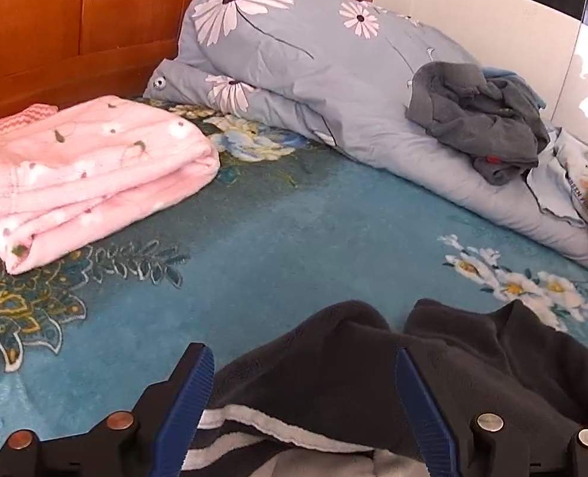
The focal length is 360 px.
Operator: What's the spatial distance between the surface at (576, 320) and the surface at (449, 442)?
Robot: The estimated distance from the surface at (449, 442) to the surface at (576, 320) is 40.6 cm.
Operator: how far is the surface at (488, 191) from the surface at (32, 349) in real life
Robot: In the real scene, the surface at (32, 349) and the surface at (488, 191) are separated by 57.7 cm, point to point.
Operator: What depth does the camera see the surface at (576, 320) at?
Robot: Looking through the camera, the surface at (576, 320) is about 32.9 cm away.
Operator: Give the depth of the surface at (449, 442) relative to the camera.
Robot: The camera sees the surface at (449, 442) at a depth of 6.5 cm.
